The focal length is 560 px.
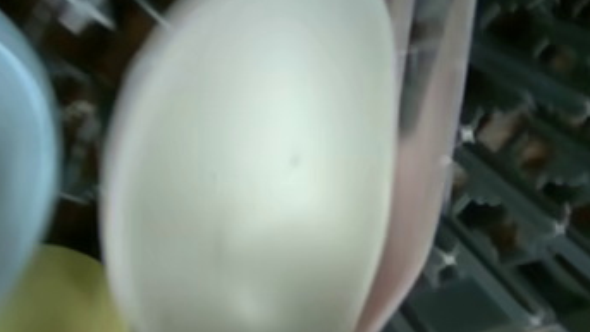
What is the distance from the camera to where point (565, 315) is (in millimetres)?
298

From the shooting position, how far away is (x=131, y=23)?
7.99 inches

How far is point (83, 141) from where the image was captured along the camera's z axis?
219 millimetres

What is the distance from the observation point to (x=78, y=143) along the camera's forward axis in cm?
21.8

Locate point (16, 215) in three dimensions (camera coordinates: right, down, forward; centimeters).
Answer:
(-7.4, 1.3, 14.8)

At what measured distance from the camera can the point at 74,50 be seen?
202mm

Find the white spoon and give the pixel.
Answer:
(257, 179)

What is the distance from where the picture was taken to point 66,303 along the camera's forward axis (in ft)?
0.633

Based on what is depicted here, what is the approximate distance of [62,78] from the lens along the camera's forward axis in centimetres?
20.5

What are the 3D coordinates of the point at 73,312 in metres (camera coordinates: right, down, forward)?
(-0.076, 0.050, 0.193)

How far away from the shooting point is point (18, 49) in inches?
5.44
